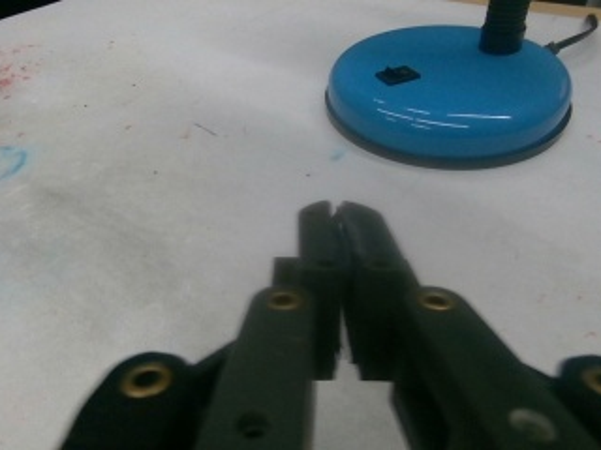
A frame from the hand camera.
1. Would you say the spot at (154, 40) lies more than 25 cm from where the camera is? True or false?
true
2. Tell me the distance from the camera to the small black switch. I need it in cm. Write 'not visible' for anything that's not in the picture.
23.1
